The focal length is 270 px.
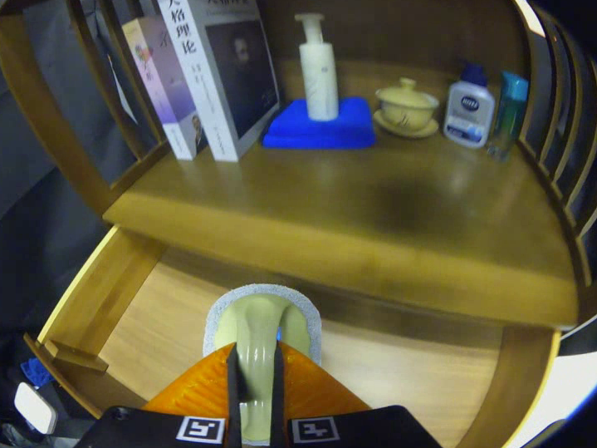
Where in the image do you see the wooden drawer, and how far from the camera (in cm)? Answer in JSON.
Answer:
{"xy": [114, 292], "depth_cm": 27.6}

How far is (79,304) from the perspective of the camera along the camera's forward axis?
0.718ft

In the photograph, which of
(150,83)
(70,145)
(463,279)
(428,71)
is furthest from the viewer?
(428,71)

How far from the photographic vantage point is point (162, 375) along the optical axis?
23.9 cm

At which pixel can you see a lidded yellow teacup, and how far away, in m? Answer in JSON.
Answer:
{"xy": [406, 106], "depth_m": 0.276}

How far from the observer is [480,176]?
263 mm

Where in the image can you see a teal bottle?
[507,111]

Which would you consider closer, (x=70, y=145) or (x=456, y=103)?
(x=70, y=145)

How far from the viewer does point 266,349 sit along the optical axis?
11.7 cm

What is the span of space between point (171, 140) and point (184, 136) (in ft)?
0.08

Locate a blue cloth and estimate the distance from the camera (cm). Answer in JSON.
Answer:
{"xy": [320, 129], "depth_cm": 31.0}

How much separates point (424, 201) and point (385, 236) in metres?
0.07

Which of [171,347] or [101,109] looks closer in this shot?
[171,347]

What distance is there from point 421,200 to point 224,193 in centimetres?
19.9

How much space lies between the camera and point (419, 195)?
24.8cm

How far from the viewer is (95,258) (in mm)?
245

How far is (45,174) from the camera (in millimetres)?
488

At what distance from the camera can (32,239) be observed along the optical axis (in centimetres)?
49.2

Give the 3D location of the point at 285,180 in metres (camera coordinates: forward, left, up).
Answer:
(0.280, 0.013, 0.052)

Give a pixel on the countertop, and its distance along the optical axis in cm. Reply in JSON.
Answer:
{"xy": [354, 219], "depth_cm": 23.3}

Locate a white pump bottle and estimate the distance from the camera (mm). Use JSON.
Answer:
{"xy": [318, 74], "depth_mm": 287}

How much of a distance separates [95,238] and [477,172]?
3.169ft

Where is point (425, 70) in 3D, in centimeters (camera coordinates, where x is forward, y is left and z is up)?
(31.0, -20.0, 26.3)
